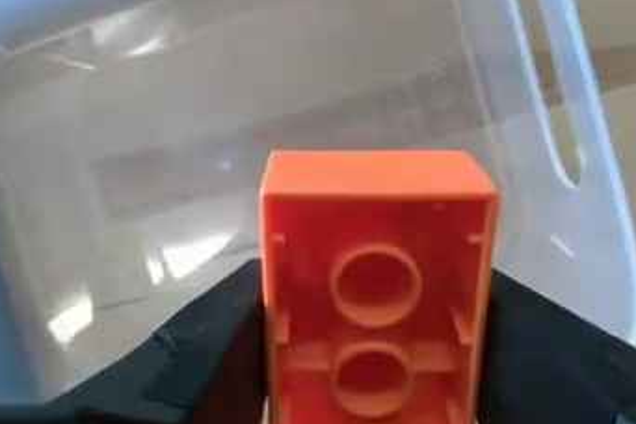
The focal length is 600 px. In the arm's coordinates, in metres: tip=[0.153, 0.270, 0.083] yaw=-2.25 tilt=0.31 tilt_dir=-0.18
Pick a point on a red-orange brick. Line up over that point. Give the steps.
Red-orange brick: at (376, 283)
Going straight down, the gripper lands at: (372, 291)
Offset right in the image ~ 0.003 m
Offset up in the image ~ 0.008 m
Image right, in the arm's axes = (cos(yaw), sin(yaw)) = (cos(-2.25), sin(-2.25)) = (-0.628, -0.778)
Image up, in the arm's axes = (-sin(yaw), cos(yaw)) = (0.778, -0.628)
Move = offset right * image right + offset up * image up = 0.003 * (-0.628, -0.778) + 0.008 * (0.778, -0.628) = (0.004, -0.007) m
Target = tip + move = (0.153, 0.270) + (0.004, -0.007) = (0.157, 0.263) m
Length of the move = sqrt(0.004**2 + (-0.007)**2) = 0.008 m
Lined up already (within 0.02 m)? 0.008 < 0.02, so yes
